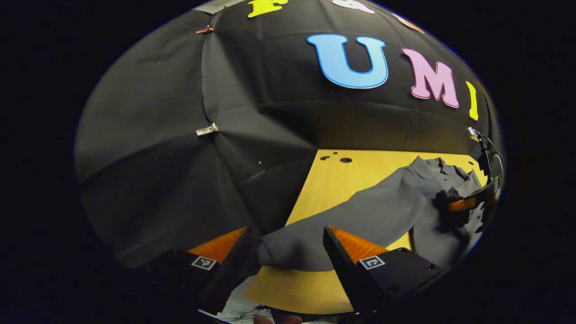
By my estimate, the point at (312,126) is 63 cm from the camera.
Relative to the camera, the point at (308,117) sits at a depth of 60 cm.
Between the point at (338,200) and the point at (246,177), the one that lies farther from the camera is the point at (246,177).
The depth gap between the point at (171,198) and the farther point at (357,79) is 6 cm.
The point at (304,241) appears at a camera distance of 22 cm.
